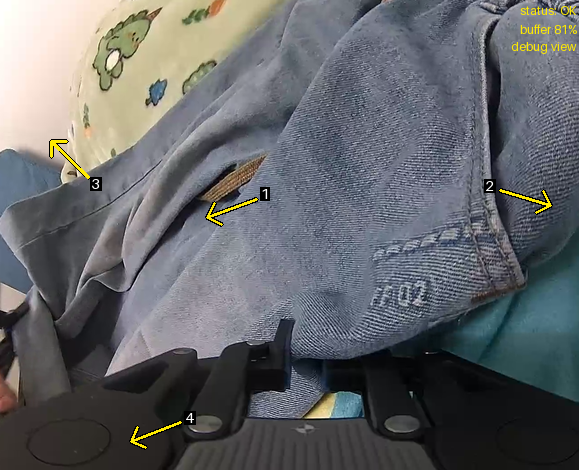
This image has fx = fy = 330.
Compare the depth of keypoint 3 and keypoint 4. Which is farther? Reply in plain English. I'd go with keypoint 3.
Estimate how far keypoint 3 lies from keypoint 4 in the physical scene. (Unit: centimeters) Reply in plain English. 133.7 centimeters or so.
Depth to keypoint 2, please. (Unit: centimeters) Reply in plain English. Around 7.0 centimeters.
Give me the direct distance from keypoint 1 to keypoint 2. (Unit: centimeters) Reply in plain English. Around 24.1 centimeters, point to point.
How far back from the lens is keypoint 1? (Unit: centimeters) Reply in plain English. 26.8 centimeters or so.
